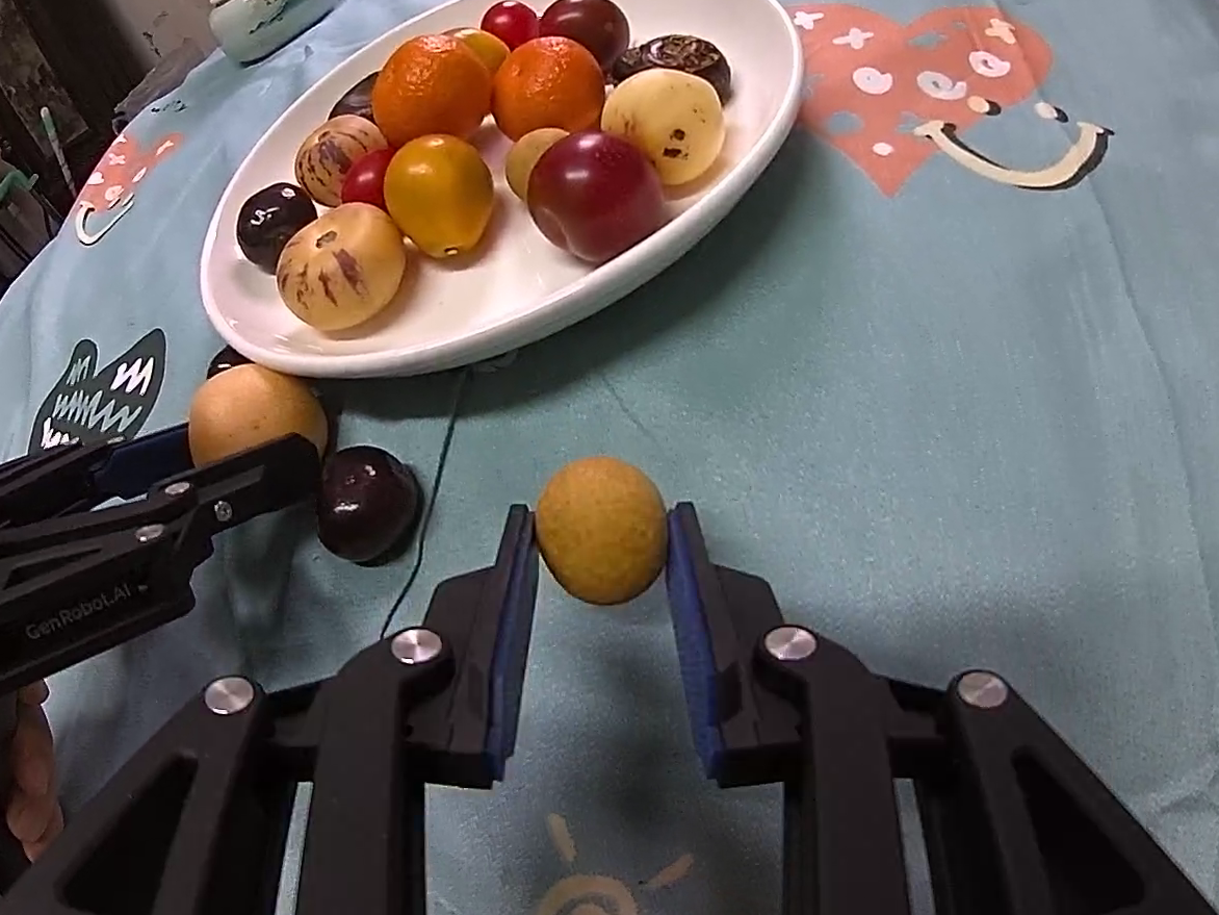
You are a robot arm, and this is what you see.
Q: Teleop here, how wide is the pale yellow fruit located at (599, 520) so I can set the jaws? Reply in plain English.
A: My estimate is 24 mm.
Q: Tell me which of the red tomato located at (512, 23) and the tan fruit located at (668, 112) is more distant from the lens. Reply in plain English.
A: Farther: the red tomato
